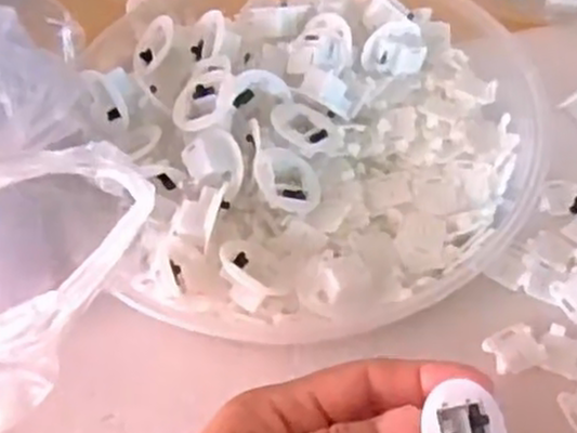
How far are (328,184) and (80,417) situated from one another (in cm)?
14.3

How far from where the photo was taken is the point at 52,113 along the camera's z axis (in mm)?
304

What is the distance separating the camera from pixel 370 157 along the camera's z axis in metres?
0.385

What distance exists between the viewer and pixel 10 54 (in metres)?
0.331

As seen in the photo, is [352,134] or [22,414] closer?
[22,414]

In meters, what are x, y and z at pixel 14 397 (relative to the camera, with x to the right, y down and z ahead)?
(-0.109, 0.072, 0.337)

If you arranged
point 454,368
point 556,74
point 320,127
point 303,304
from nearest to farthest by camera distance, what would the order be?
point 454,368 < point 303,304 < point 320,127 < point 556,74

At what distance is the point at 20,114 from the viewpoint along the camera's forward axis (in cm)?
29.4

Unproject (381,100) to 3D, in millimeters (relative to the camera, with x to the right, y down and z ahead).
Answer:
(46, -57, 404)

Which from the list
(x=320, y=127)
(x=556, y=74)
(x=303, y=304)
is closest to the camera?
(x=303, y=304)

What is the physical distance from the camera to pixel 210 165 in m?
0.353

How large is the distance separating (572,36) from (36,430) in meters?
0.340

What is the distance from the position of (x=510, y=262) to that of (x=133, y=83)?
0.625 feet

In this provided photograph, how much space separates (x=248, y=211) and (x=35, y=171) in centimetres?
15.3

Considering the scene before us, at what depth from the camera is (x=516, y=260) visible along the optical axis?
0.361 metres

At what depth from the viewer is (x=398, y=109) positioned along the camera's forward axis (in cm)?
39.6

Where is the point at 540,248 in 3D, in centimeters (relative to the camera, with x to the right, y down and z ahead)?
(11.3, 1.4, 36.4)

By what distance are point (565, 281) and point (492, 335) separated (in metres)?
0.040

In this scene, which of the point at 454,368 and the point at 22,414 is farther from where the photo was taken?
the point at 22,414

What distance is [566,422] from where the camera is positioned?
0.319 meters

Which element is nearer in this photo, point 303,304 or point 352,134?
point 303,304

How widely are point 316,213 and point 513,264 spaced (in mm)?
90

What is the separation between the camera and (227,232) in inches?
14.36
